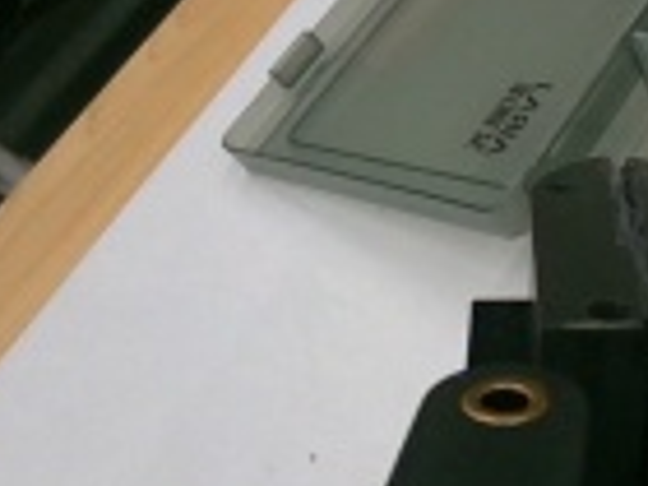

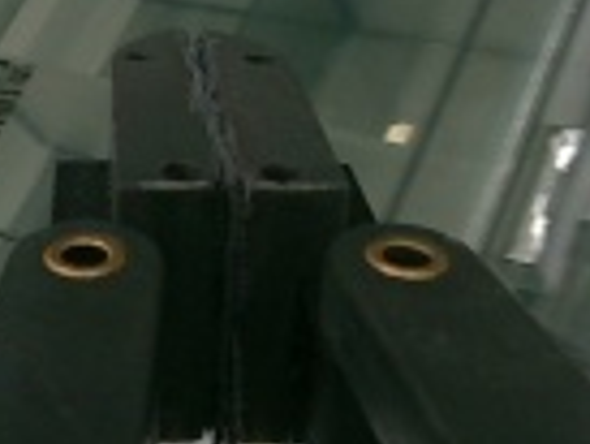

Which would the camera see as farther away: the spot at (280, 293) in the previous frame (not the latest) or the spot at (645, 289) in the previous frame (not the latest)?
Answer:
The spot at (280, 293) in the previous frame (not the latest).
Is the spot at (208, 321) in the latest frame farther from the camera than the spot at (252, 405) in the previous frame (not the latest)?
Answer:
No.
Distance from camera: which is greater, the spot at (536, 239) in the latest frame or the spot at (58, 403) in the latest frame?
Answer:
The spot at (536, 239) in the latest frame.
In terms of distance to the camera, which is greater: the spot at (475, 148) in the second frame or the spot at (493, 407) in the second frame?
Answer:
The spot at (475, 148) in the second frame.
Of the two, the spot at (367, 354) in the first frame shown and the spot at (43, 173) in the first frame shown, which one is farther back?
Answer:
The spot at (43, 173) in the first frame shown.
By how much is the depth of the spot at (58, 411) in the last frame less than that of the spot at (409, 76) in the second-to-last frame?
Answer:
9.7 inches.
